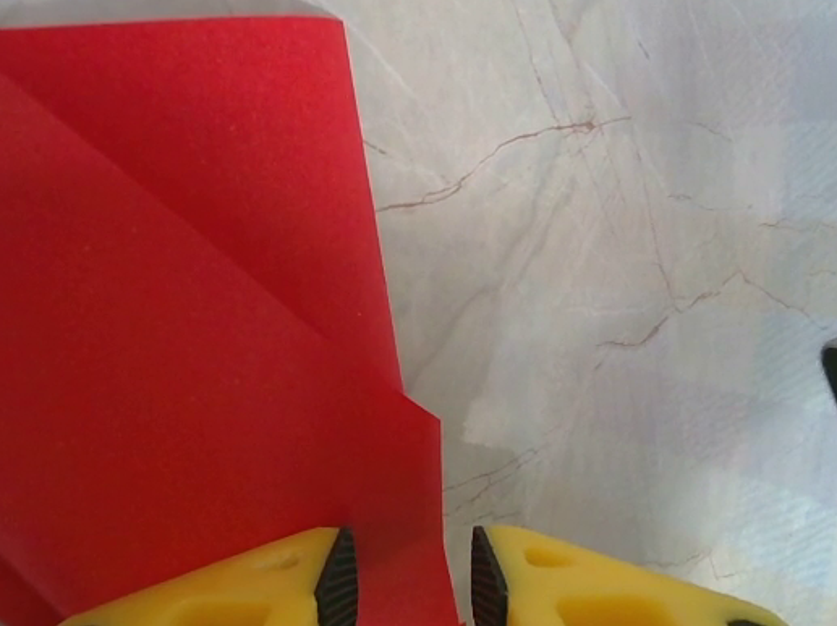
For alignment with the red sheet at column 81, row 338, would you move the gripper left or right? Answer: Left.
